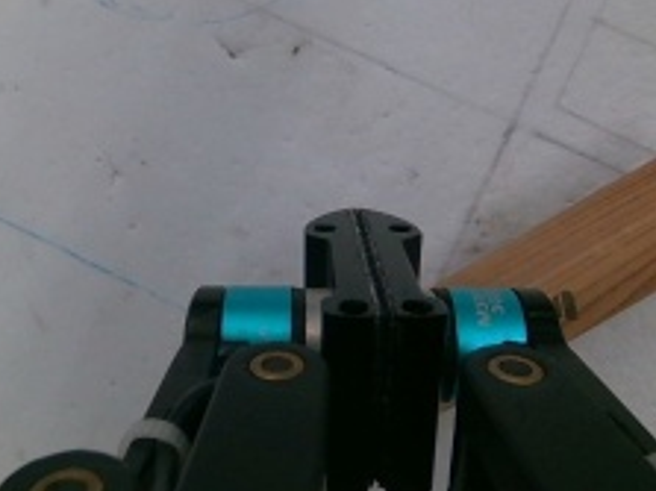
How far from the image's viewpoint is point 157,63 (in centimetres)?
13.4

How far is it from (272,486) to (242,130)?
94 millimetres

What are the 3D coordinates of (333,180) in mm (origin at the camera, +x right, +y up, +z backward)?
(1, 14, -135)

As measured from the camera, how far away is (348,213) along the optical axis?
100 mm

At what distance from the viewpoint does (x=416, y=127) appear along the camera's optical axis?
0.134 m

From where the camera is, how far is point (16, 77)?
135 millimetres

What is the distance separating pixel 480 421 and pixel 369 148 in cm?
7.9

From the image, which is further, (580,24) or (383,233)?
(580,24)

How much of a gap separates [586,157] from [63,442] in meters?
0.127

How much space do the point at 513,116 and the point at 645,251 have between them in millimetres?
39

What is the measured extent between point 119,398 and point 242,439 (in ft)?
0.287

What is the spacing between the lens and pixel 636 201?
0.113m

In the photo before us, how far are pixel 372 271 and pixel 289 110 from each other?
0.198 feet

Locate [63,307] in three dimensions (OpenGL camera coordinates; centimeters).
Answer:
(-5.7, -1.3, -13.5)

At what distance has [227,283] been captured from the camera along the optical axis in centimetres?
13.6

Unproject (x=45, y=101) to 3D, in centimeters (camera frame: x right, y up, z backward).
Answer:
(-6.1, 3.1, -13.5)

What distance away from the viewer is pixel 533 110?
0.439ft

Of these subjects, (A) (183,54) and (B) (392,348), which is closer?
(B) (392,348)

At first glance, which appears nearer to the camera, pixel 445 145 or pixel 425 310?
pixel 425 310

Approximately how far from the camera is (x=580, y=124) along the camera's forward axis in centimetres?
13.4

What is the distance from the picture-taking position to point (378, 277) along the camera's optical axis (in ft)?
0.274
